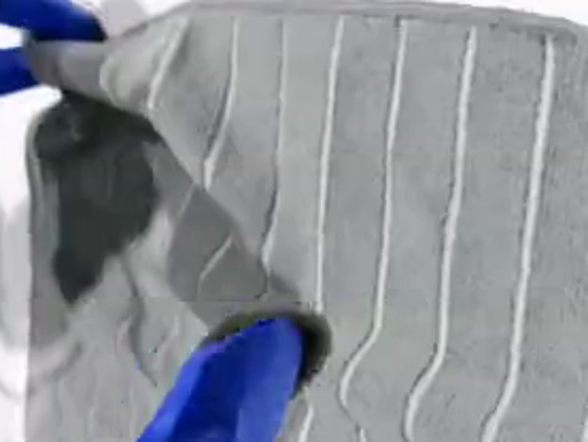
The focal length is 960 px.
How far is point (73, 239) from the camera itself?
383mm

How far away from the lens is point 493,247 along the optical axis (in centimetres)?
23.7

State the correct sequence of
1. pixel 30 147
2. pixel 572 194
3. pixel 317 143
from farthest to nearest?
pixel 30 147, pixel 317 143, pixel 572 194

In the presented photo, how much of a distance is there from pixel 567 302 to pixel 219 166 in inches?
4.59

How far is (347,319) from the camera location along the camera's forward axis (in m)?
0.274

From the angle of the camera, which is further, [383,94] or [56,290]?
[56,290]

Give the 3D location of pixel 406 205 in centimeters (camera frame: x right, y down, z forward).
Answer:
(3.0, -0.4, 25.2)

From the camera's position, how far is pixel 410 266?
25.5cm

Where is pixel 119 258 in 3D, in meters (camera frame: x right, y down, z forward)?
(-0.064, 0.014, 0.359)

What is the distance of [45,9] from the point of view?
1.067 feet

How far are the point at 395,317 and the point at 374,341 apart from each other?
1.1 centimetres

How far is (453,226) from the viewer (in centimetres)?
24.4

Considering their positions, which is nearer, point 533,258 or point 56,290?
point 533,258

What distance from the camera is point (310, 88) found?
269 millimetres

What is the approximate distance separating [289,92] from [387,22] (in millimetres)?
38

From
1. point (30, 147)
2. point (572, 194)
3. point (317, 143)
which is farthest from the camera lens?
point (30, 147)

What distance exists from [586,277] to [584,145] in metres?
0.032

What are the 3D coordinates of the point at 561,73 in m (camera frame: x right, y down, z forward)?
(0.062, -0.034, 0.217)

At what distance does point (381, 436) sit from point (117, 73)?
13.9 cm

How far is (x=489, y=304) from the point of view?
0.791 ft

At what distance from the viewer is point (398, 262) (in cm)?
25.7

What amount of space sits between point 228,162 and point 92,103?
0.255 ft
